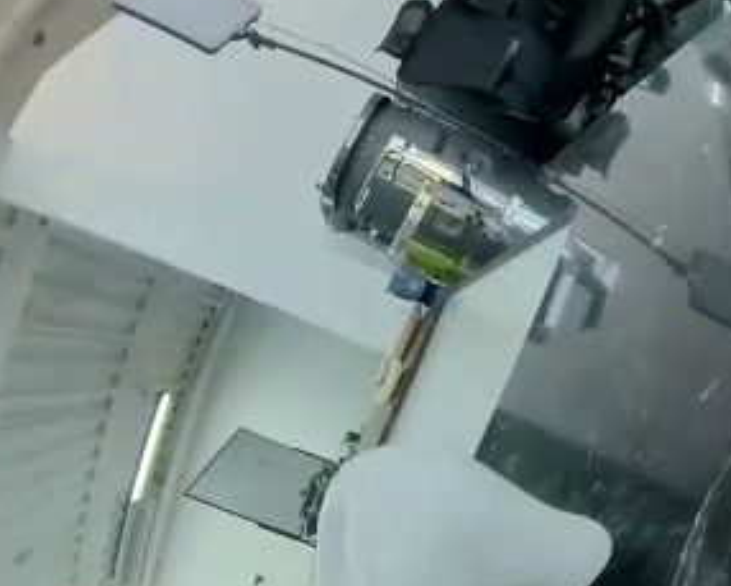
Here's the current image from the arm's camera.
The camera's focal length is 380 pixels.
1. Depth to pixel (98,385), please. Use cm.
It's roughly 349.1 cm from the lens.
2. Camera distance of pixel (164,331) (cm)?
Around 461.1 cm.
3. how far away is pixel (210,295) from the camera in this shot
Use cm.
About 528.3 cm from the camera.
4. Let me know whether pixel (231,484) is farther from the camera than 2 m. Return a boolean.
true
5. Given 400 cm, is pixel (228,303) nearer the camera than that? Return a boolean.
false
